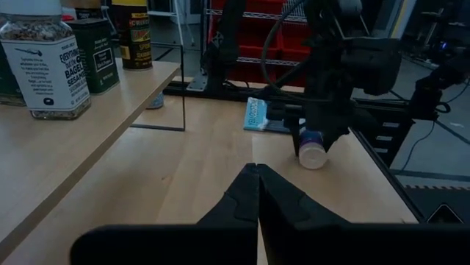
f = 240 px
### A sideways reach starts at the white lid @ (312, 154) and ends at the green-lidded jar @ (92, 30). Which image direction is that, left or right?
left

### From the camera's view, which side of the white lid should you push, right or left, to slide it away from the white-lidded spice jar @ (38, 40)?
left

